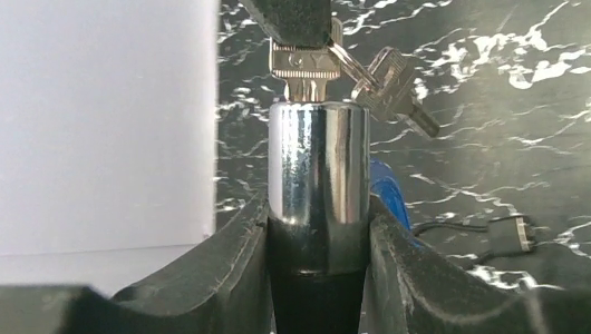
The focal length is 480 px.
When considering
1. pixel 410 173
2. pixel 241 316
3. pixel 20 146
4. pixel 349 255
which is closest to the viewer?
pixel 241 316

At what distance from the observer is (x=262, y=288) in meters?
0.098

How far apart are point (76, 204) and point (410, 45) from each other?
1.588ft

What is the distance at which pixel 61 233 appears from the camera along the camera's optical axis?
65.8 cm

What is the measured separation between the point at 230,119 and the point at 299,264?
668 millimetres

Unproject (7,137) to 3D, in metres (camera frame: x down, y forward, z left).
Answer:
(-0.037, 0.616, 0.356)

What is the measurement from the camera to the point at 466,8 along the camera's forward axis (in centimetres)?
47.4

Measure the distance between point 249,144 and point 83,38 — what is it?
273 mm

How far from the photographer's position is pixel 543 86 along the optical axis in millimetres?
418

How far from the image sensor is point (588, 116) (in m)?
0.390

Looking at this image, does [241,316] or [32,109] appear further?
[32,109]

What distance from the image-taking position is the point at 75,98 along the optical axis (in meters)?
0.671

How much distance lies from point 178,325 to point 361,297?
0.082 meters

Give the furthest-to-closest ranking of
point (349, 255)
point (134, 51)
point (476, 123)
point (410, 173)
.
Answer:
point (134, 51) > point (410, 173) > point (476, 123) > point (349, 255)

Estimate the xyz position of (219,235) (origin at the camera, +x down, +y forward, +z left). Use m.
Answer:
(0.015, 0.106, 0.016)

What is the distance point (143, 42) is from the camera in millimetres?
737

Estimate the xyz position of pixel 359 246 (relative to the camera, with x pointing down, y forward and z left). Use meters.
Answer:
(0.019, 0.116, -0.016)

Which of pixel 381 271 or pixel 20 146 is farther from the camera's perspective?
pixel 20 146

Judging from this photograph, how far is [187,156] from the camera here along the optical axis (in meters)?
0.787

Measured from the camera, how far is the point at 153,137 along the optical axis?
0.747 m

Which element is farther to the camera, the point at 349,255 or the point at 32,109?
the point at 32,109
